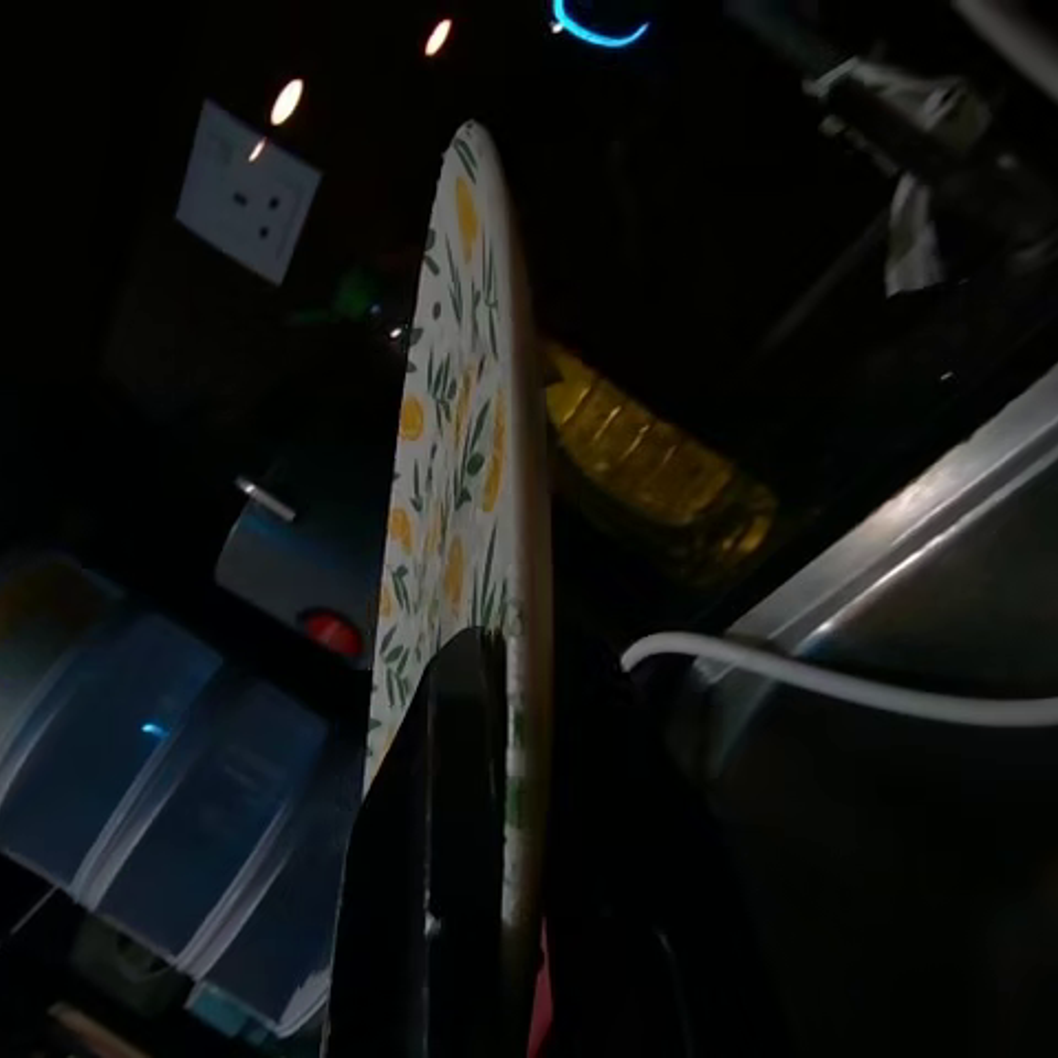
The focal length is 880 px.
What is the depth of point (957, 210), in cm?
33.4
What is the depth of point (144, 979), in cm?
79.9
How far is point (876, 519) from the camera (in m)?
0.402
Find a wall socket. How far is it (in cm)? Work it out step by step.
Pixel: (247, 192)
Edge pixels: (190, 159), (300, 229)
Size in the image = √((300 − 190)² + (229 − 159)²) = 130 px
Actual size ≈ 8.0 cm
Distance = focal length × actual size / size in the image = 880 × 8.0 / 130 = 54.2 cm
